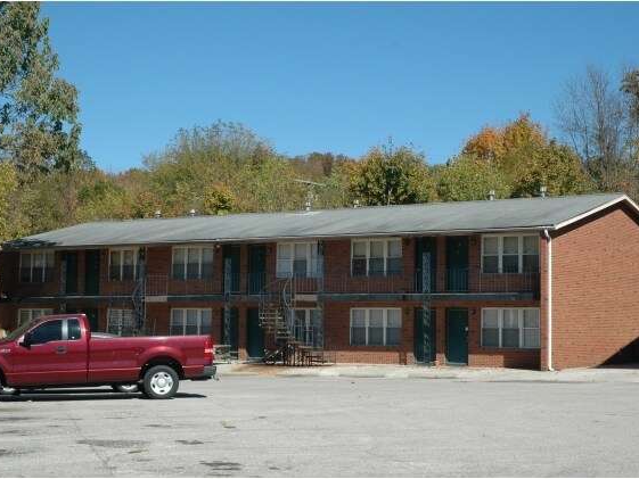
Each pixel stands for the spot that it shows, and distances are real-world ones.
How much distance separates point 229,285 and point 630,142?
3115 cm

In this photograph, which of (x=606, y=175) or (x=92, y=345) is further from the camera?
(x=606, y=175)

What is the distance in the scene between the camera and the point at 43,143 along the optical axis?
4782 centimetres

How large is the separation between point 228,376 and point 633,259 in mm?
16991

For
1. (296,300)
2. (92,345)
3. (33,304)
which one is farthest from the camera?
(33,304)

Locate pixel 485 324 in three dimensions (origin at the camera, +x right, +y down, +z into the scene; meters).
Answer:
(6.04, 3.10, 41.62)

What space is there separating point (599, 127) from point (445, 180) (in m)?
9.59

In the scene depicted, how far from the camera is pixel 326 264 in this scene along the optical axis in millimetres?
45499

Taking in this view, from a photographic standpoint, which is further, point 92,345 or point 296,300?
point 296,300

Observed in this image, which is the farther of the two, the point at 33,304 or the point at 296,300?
the point at 33,304

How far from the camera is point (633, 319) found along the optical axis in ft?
146

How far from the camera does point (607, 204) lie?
42.1 meters

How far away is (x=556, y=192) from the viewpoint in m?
60.7

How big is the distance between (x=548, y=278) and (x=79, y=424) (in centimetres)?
2376

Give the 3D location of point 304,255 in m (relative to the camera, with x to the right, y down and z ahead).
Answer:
(-0.60, 0.64, 46.22)

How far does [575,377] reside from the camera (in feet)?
116

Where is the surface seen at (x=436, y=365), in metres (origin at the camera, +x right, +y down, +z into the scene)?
(4.30, 4.64, 42.04)

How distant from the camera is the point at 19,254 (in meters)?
55.3

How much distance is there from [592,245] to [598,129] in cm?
2774

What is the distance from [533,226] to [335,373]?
837 cm

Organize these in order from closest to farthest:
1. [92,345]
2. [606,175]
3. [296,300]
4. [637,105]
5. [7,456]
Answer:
[7,456]
[92,345]
[296,300]
[606,175]
[637,105]

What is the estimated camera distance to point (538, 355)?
4020cm

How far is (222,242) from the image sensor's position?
4709 centimetres
